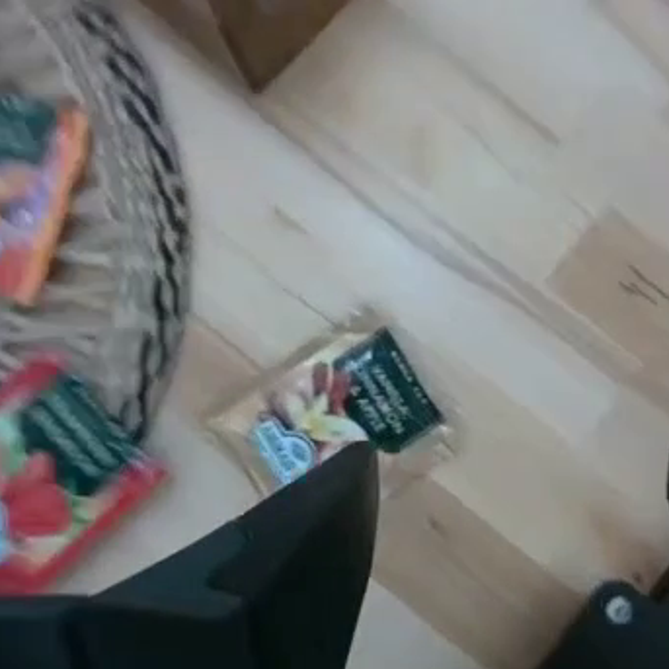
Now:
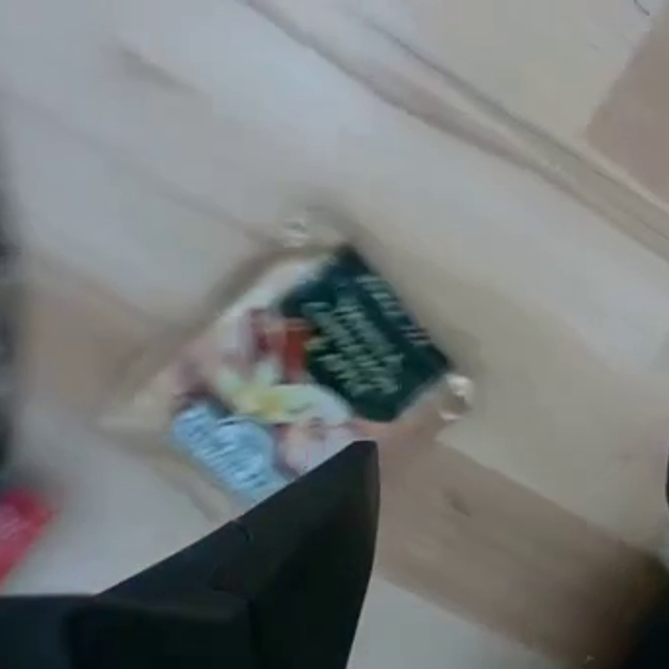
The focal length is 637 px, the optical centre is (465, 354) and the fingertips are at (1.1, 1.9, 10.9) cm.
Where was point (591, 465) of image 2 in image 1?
[536, 510]
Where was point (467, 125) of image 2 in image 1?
[472, 270]
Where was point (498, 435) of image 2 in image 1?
[473, 479]
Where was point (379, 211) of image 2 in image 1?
[410, 315]
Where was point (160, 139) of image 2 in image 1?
[286, 259]
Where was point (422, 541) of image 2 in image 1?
[409, 553]
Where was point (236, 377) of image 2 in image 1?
[300, 405]
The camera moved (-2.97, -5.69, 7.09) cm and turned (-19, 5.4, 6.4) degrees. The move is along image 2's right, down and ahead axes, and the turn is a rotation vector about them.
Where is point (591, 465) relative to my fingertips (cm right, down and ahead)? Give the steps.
In image 1: (536, 510)
Lens distortion: small
With the camera's turn undone = (536, 510) rotated by (19, -5.4, -6.4) degrees = (479, 290)
Shift in y = 290 - 465 = -175 px
Pixels from centre = 290 - 354 = -64 px
Depth = (focal length · move down - pixels from centre · move ahead) / shift = (637 · (-5.69) - (-64) · 7.09) / (-175) = (-3624.53 - (-453.76)) / (-175) = -3170.77 / (-175) = 18.1 cm
Right of the camera = (x - centre x) · depth / focal length = (591 - 465) · 18.1 / 637 = 3.6 cm
Down from the camera = (y - centre y) · depth / focal length = (465 - 354) · 18.1 / 637 = 3.2 cm
From the fingertips = (right, down, depth) - fingertips = (3.6, 3.2, 18.1) - (1.1, 1.9, 10.9) = (2.5, 1.3, 7.2) cm
Between the fingers? no
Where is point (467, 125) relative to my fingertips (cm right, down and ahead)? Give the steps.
In image 1: (472, 270)
Lens distortion: small
With the camera's turn undone = (472, 270) rotated by (19, -5.4, -6.4) degrees = (386, 39)
Shift in y = 39 - 125 = -86 px
Pixels from centre = 39 - 354 = -315 px
Depth = (focal length · move down - pixels from centre · move ahead) / shift = (637 · (-5.69) - (-315) · 7.09) / (-86) = (-3624.53 - (-2233.35)) / (-86) = -1391.18 / (-86) = 16.2 cm
Right of the camera = (x - centre x) · depth / focal length = (467 - 465) · 16.2 / 637 = 0.1 cm
Down from the camera = (y - centre y) · depth / focal length = (125 - 354) · 16.2 / 637 = -5.8 cm
From the fingertips = (right, down, depth) - fingertips = (0.1, -5.8, 16.2) - (1.1, 1.9, 10.9) = (-1.0, -7.7, 5.3) cm
Between the fingers? no
